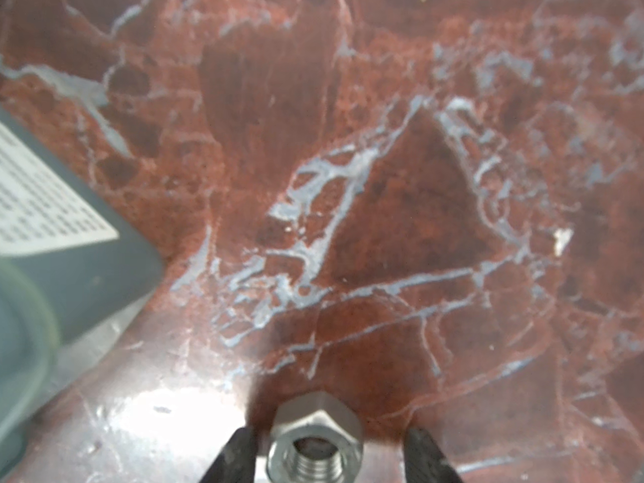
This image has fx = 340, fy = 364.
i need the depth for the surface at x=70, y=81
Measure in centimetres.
The camera is 8.4 cm from the surface at x=70, y=81.
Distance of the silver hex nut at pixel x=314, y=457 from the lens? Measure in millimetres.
Estimated at 96 mm.
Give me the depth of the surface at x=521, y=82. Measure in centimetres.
Close to 7.9 cm.
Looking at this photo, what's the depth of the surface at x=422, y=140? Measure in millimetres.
Around 82 mm.
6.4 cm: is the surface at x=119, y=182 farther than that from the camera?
Yes.
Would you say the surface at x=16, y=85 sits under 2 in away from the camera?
No.
